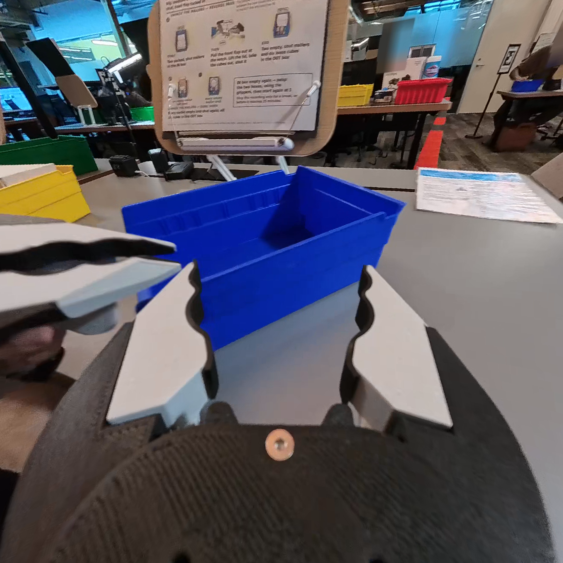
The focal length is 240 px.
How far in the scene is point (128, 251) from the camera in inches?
6.20

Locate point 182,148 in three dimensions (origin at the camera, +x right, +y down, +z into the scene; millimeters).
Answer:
(-184, -245, 437)

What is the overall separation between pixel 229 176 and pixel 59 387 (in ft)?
1.573

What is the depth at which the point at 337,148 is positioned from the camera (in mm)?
2224

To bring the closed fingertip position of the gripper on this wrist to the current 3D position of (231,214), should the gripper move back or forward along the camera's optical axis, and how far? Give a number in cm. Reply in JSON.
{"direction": "forward", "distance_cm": 22.4}

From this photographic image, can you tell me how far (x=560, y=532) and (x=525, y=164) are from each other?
411.2 centimetres

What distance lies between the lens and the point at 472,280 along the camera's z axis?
1.013ft

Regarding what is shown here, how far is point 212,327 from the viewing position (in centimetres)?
22.4

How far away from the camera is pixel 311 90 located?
13.47 inches

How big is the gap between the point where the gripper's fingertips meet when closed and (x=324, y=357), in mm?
132

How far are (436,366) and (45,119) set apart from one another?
201.0 centimetres

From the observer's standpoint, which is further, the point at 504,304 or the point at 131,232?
the point at 131,232

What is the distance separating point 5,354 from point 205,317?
12.1 centimetres

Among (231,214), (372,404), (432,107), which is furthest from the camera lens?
(432,107)

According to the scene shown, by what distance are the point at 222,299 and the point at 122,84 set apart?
2501 mm

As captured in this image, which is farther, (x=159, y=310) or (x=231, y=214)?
(x=231, y=214)

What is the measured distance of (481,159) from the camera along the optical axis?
3054 millimetres

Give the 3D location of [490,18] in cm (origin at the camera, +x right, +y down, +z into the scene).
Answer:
(432.5, -543.6, 489.0)

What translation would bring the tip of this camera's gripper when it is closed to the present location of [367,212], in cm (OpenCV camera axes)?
(11.0, -7.5, 15.2)

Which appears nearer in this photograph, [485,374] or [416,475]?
[416,475]

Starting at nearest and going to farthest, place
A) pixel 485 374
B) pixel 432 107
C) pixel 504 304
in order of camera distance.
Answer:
pixel 485 374, pixel 504 304, pixel 432 107

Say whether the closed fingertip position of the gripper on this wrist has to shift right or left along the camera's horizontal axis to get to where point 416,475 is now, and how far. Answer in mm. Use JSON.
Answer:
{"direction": "right", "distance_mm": 26}

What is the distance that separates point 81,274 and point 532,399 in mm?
341

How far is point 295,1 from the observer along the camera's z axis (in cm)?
33.2

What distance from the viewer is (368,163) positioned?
3213mm

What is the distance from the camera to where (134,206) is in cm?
31.1

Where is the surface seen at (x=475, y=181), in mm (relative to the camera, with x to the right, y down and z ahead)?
(465, -241, 567)
